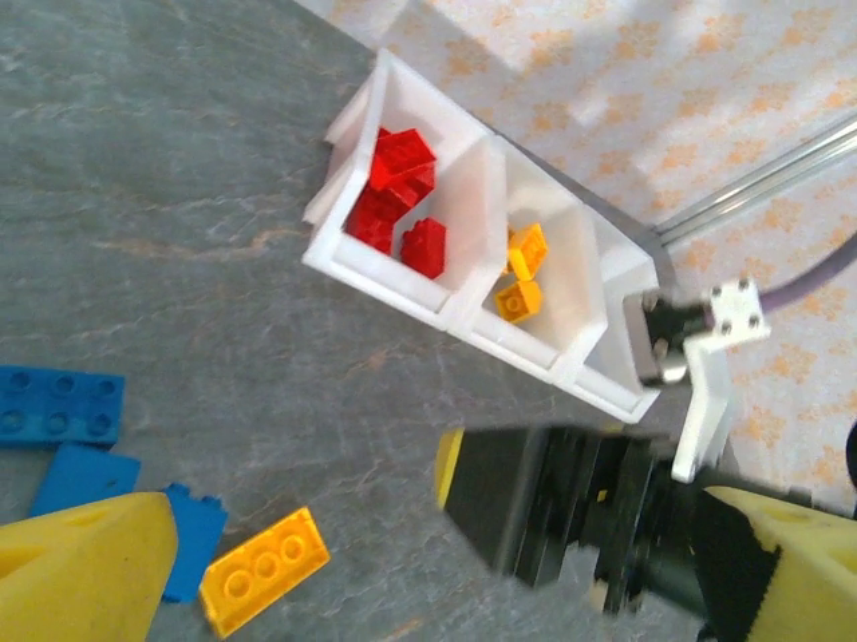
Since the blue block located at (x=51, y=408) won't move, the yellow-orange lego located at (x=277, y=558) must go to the left in the image to meet it.
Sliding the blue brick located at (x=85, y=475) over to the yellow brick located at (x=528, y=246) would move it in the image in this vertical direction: up.
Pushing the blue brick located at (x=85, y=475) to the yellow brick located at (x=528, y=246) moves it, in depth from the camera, farther
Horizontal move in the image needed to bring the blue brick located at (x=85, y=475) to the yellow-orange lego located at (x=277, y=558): right.
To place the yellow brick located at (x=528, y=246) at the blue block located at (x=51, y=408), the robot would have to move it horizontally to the left in the image.
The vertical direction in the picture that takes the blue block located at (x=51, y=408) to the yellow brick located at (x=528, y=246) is up.
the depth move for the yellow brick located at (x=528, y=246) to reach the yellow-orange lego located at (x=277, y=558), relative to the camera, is closer
